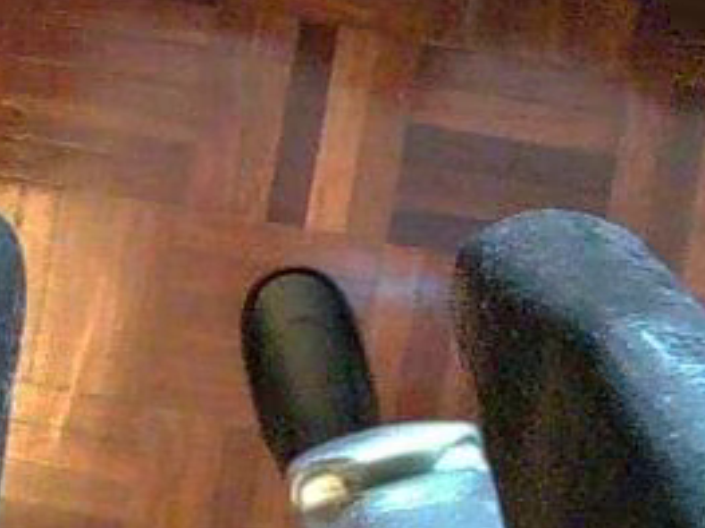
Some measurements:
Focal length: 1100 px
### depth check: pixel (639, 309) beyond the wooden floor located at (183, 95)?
no

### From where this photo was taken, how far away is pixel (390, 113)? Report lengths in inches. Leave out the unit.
27.5

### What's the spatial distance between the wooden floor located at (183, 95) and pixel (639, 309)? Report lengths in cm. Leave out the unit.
63.1

